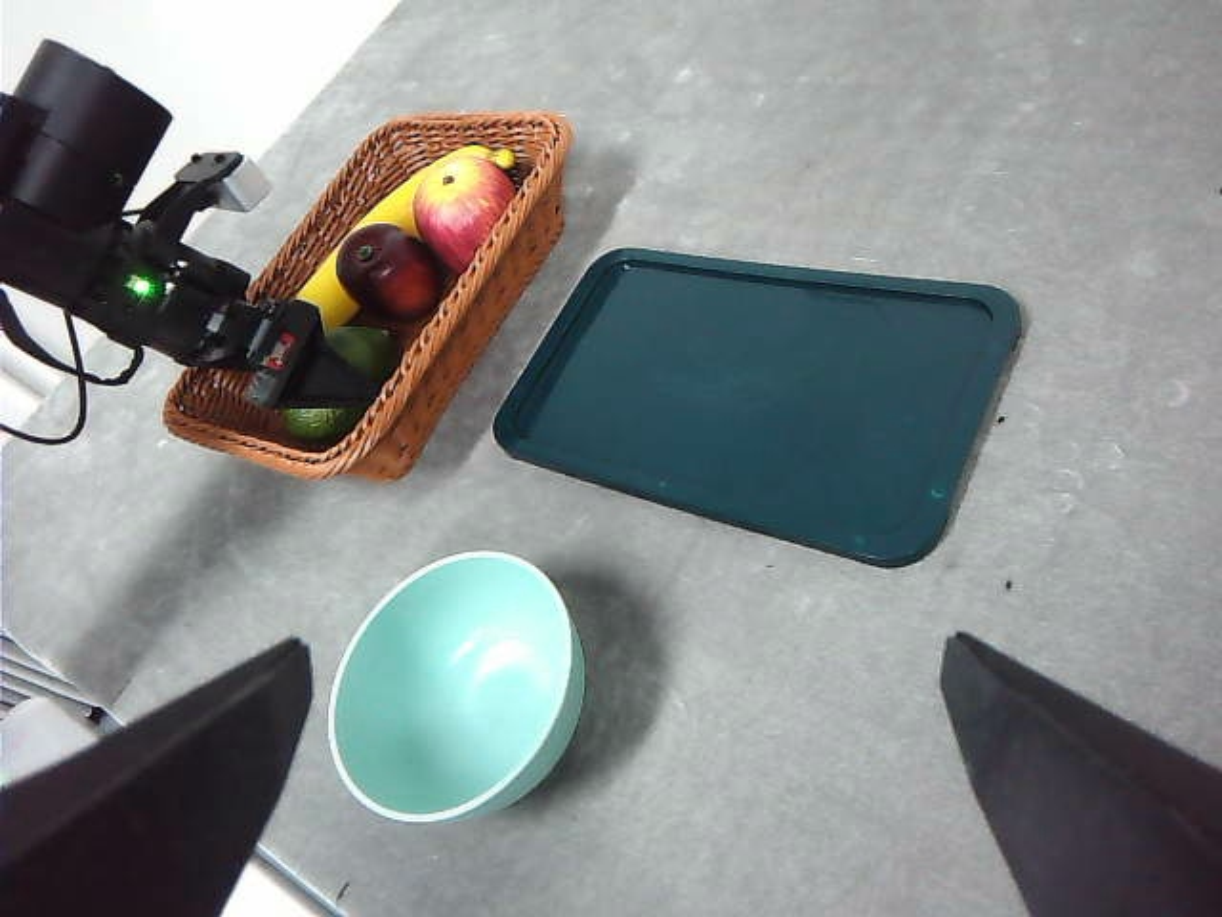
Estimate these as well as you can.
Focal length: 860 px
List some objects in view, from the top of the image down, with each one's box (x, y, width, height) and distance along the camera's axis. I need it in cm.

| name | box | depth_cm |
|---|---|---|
| brown wicker basket | [164, 113, 407, 367] | 57.1 |
| yellow banana | [296, 145, 220, 184] | 57.8 |
| red apple | [414, 157, 102, 116] | 54.8 |
| red apple | [336, 224, 107, 95] | 55.1 |
| dark green tray | [495, 250, 527, 315] | 44.0 |
| mint green bowl | [328, 552, 256, 271] | 42.5 |

